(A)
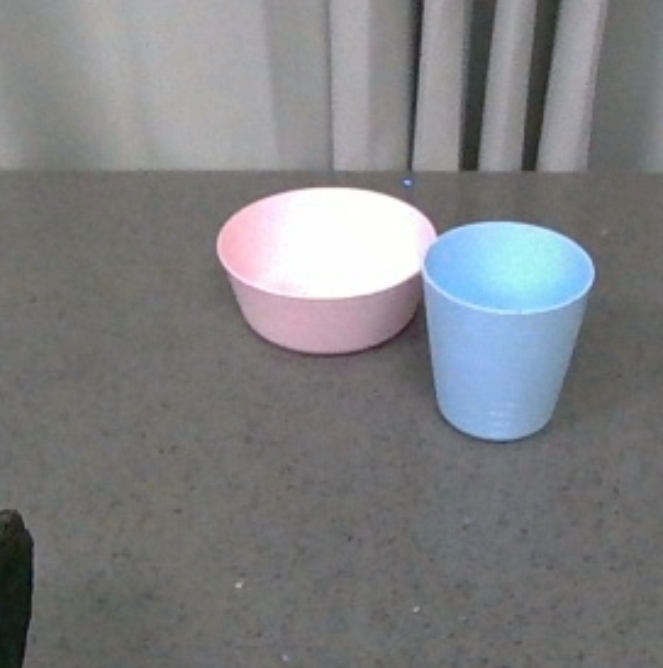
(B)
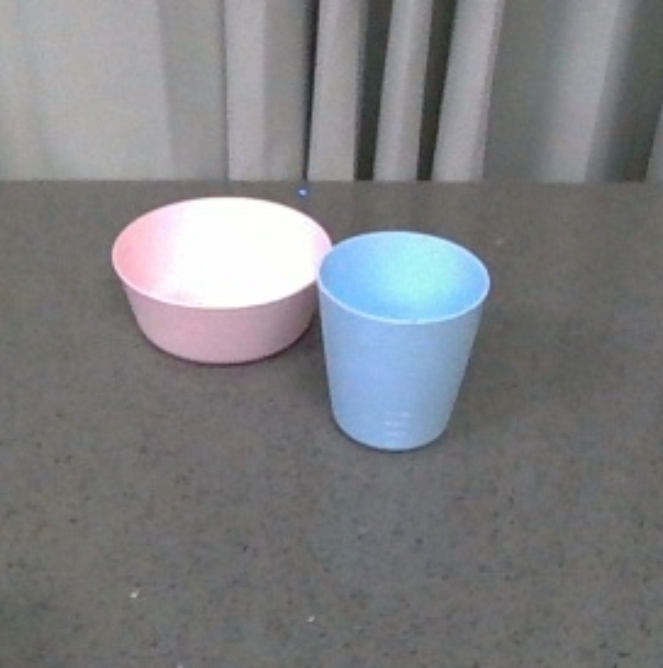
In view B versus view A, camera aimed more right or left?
right
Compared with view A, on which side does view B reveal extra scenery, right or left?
right
